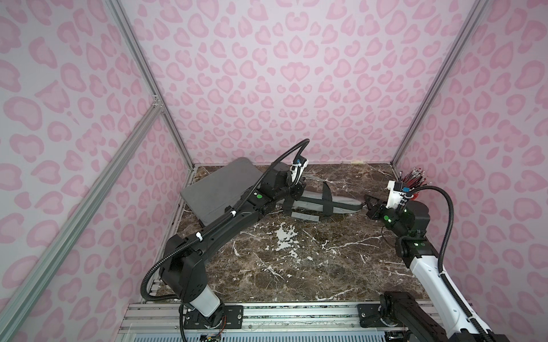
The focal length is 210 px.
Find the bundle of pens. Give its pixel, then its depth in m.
(413, 176), 0.933 m
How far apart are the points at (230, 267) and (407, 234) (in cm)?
65.4
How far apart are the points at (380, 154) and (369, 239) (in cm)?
53.9
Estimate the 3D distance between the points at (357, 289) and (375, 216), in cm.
31.7
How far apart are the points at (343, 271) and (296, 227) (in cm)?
26.2
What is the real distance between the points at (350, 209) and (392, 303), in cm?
31.1
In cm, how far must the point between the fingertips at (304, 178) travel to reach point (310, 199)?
8.0
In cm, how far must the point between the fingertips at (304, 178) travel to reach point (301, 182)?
9.7
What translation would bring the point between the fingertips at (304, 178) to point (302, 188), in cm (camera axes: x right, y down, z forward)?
-1.7, 3.3, -10.5
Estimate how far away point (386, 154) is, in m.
1.23
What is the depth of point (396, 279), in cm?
83.2
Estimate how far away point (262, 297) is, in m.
0.80
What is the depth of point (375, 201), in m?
0.72
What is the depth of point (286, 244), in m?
0.93
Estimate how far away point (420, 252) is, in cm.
56.0
